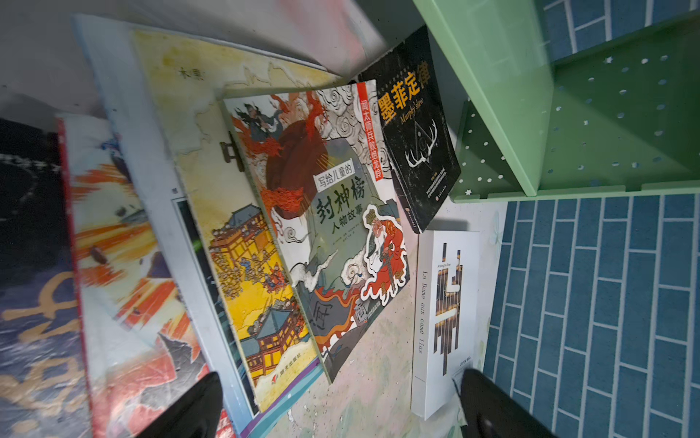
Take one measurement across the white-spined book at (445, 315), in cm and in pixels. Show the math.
True size ≈ 27.5 cm
Edges: (441, 406), (449, 231)
Apparent size = sqrt((449 - 441)^2 + (406 - 231)^2) = 175 px
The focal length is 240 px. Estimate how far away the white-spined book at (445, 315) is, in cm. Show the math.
Depth = focal length * true size / apparent size = 240 * 27.5 / 175 = 37.7 cm
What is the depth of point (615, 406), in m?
0.486
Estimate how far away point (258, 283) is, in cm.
17.8
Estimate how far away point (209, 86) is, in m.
0.146
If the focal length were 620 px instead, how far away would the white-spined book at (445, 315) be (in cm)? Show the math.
Depth = focal length * true size / apparent size = 620 * 27.5 / 175 = 97.4 cm
